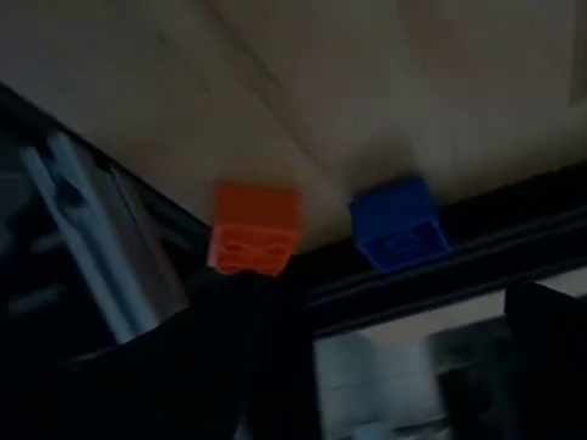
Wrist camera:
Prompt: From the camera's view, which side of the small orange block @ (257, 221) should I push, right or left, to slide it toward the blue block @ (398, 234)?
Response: left

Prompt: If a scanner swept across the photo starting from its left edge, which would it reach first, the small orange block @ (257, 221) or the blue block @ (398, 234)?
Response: the small orange block

